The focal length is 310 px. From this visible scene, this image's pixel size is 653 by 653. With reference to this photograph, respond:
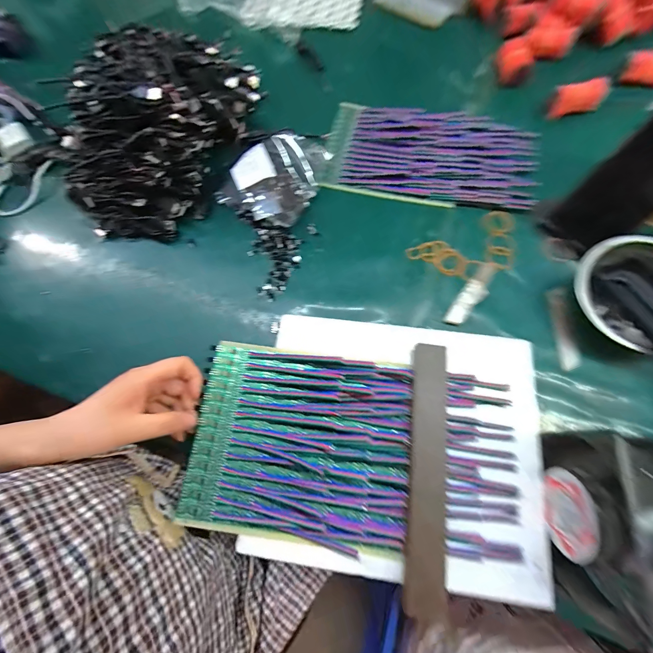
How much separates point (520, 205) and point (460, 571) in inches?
16.06

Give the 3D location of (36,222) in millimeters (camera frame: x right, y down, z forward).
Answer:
(-400, -144, 432)

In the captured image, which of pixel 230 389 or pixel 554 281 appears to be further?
pixel 554 281

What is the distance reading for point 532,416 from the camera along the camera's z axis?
288 millimetres

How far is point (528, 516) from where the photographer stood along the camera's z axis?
0.845 feet

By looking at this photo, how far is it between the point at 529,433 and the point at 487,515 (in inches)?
3.27

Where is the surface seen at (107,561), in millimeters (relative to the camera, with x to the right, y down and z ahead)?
(-152, 163, 216)

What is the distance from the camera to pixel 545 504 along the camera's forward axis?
0.849ft

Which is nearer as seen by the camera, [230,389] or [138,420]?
[138,420]

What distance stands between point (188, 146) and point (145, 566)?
17.30 inches

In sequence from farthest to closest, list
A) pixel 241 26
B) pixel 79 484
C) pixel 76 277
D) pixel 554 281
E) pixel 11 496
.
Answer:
1. pixel 241 26
2. pixel 76 277
3. pixel 554 281
4. pixel 79 484
5. pixel 11 496

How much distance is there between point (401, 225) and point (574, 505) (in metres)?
0.33

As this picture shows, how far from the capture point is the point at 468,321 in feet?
1.16

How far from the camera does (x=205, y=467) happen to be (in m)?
0.28

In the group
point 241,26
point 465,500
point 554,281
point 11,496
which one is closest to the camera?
point 11,496

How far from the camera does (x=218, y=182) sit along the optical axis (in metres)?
0.42

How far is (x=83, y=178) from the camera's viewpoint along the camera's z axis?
407 mm

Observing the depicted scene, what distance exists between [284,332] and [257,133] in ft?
1.09

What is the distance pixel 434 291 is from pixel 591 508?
0.24 meters

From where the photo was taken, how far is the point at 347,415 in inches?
11.37

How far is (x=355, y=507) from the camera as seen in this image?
10.31 inches

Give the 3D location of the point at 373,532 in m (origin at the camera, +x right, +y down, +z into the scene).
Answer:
(0.039, 0.169, 0.252)

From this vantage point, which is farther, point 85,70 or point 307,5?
point 307,5
